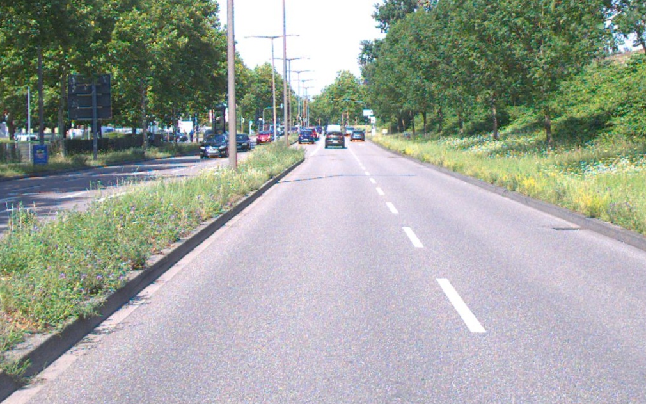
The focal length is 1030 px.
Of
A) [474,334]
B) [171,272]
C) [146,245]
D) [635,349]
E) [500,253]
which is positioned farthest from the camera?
[500,253]

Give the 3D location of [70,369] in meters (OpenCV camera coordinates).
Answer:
(-1.63, 1.02, 6.81)

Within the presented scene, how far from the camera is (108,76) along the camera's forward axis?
6351cm

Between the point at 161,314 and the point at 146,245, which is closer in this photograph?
the point at 161,314

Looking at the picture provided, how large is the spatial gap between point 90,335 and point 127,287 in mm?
1678

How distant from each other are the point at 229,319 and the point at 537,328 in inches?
98.0

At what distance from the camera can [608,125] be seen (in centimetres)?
4343

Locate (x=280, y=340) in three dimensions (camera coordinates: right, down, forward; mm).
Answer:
(-308, 958, 7618)

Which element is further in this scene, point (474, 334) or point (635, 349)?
point (474, 334)

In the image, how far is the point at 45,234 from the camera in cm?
1094

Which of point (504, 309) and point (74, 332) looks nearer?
point (74, 332)

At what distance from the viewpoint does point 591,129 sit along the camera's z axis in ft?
144

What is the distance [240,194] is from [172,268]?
10.3 meters

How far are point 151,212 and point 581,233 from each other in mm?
6476

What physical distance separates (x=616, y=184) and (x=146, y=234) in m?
9.99

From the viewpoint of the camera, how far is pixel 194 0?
3086 inches

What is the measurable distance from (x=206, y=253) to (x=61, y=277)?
4.86m

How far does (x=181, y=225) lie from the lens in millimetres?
13595

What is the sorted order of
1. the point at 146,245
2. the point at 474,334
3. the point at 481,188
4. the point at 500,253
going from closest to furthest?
the point at 474,334 < the point at 146,245 < the point at 500,253 < the point at 481,188

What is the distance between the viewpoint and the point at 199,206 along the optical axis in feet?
53.5

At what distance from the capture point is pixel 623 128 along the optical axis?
37.5 meters

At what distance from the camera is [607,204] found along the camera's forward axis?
1689cm

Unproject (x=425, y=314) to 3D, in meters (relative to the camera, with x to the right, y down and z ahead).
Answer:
(0.86, 0.89, 8.70)
